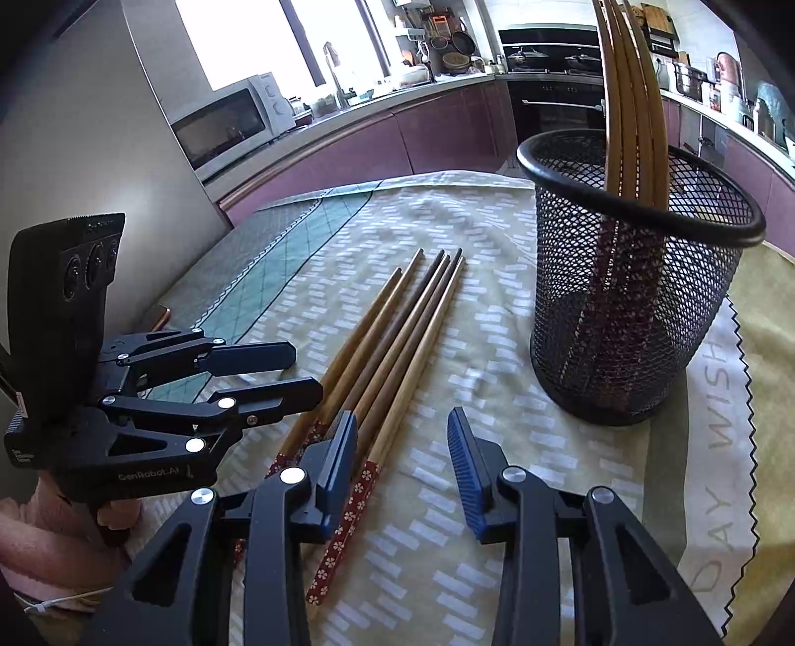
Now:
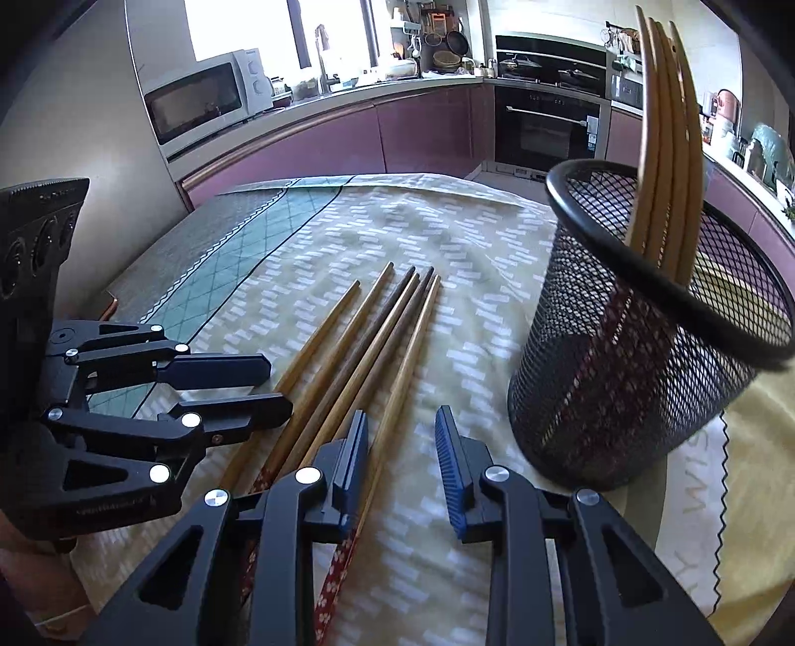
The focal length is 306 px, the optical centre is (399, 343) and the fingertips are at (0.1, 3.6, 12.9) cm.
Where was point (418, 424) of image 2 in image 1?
[451, 375]
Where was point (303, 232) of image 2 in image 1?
[342, 233]
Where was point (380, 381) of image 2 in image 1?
[417, 344]
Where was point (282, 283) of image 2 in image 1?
[327, 277]
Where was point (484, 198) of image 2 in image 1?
[500, 186]
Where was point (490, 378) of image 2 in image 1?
[513, 332]
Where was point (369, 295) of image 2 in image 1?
[404, 277]
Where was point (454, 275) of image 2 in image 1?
[478, 253]
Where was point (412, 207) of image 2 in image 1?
[437, 202]
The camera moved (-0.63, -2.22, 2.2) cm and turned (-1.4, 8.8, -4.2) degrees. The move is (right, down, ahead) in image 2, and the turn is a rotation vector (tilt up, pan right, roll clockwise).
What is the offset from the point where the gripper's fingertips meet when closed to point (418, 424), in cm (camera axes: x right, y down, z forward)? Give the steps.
In image 1: (451, 375)
Lens distortion: small
Corrected for the turn = (451, 375) rotated by (1.4, -8.8, 4.2) degrees = (401, 369)
Shift in y = 369 − 424 = -55 px
Pixels from centre = 369 − 343 = 26 px
Depth = (focal length × move down − pixels from centre × move ahead) ÷ shift = (306 × (-2.22) − 26 × 2.2) ÷ (-55) = (-679.32 − 57.2) ÷ (-55) = -736.52 ÷ (-55) = 13.4 cm
Right of the camera = (x − centre x) × depth ÷ focal length = (418 − 399) × 13.4 ÷ 306 = 0.8 cm
Down from the camera = (y − centre y) × depth ÷ focal length = (424 − 343) × 13.4 ÷ 306 = 3.5 cm
From the fingertips = (right, down, depth) − fingertips = (0.8, 3.5, 13.4) − (0.1, 3.6, 12.9) = (0.7, -0.1, 0.5) cm
Between the fingers? yes
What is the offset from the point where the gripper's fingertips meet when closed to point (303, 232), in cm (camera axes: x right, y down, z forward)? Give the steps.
In image 1: (342, 233)
Lens distortion: too large to triangulate
Depth by eye ≈ 24.8 cm
Right of the camera ≈ -8.5 cm
Down from the camera ≈ -9.9 cm
From the fingertips = (right, down, depth) − fingertips = (-8.5, -9.9, 24.8) − (0.1, 3.6, 12.9) = (-8.6, -13.5, 11.9) cm
Between the fingers? no
